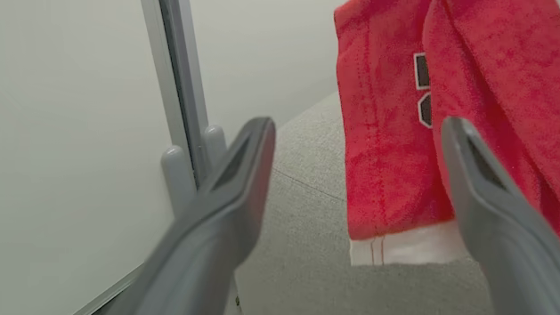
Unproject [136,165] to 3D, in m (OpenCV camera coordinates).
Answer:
(-0.204, 0.008, 0.698)

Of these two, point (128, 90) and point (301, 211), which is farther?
point (128, 90)

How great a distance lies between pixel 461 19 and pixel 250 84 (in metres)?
0.672

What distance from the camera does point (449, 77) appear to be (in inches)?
6.63

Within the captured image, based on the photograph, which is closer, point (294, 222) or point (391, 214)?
point (391, 214)

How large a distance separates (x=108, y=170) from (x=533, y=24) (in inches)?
24.26

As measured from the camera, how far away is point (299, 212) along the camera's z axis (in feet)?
1.449

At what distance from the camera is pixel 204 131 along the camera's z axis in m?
0.774

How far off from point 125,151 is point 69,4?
0.215 m

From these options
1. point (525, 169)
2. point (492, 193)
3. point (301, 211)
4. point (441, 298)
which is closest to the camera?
point (492, 193)

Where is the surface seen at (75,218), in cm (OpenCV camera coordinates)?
(-26.3, 7.7, 64.9)

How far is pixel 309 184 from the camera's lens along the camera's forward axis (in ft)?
1.450

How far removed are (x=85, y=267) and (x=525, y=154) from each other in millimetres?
654

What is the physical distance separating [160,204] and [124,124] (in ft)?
0.510

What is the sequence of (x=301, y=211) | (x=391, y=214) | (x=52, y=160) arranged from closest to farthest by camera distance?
1. (x=391, y=214)
2. (x=301, y=211)
3. (x=52, y=160)

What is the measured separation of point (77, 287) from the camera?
2.252ft

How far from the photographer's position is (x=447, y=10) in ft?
0.544

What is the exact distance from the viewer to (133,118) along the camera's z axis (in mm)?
668

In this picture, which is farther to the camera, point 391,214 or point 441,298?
point 441,298

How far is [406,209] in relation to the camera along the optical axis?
19.6 cm

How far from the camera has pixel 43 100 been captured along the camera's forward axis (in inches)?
22.48

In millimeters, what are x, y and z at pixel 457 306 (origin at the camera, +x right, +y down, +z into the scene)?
(136, 116, 331)

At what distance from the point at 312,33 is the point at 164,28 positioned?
331mm
